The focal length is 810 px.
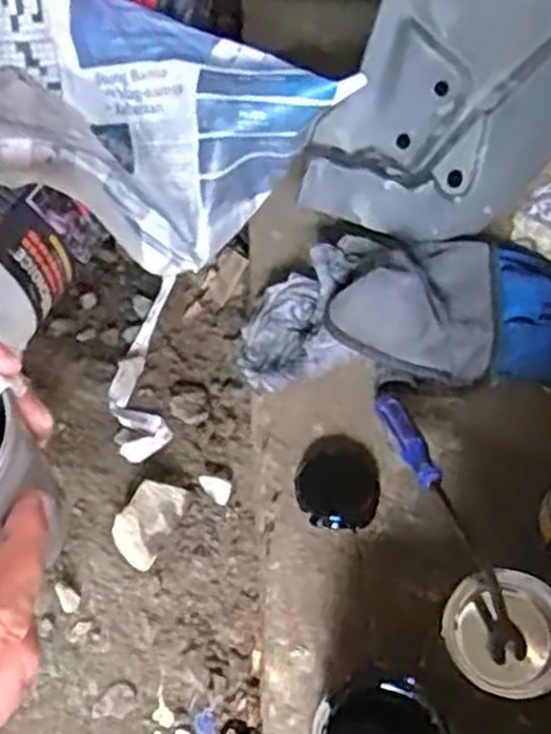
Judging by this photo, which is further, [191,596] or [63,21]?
[63,21]

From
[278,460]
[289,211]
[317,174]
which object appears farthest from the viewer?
[289,211]

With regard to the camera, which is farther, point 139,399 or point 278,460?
point 139,399

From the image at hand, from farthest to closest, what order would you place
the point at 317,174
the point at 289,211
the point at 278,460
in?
the point at 289,211
the point at 317,174
the point at 278,460

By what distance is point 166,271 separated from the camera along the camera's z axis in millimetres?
703

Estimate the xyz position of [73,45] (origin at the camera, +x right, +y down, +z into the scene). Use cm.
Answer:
(-17.2, -27.3, 72.0)

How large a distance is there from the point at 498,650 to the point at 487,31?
18.07 inches

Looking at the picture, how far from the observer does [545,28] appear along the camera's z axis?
2.059ft

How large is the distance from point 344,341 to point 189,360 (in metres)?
0.167

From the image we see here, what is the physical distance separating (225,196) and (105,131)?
12.7 cm

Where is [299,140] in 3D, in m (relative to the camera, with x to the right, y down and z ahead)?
(0.020, -0.186, 0.686)

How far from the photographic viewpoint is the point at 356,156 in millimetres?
669

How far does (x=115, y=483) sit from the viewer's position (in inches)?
25.88

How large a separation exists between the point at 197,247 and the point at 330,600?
1.085 feet

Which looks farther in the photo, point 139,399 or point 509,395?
point 139,399

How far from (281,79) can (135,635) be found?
1.428 ft

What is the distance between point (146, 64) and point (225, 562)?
40.3 centimetres

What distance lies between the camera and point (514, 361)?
24.71 inches

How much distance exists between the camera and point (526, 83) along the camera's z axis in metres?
0.646

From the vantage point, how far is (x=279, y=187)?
0.733m

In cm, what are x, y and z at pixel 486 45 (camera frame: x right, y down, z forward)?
(16.4, -24.8, 64.4)

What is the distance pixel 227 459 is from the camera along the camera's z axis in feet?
2.152

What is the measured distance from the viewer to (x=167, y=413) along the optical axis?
0.685 m
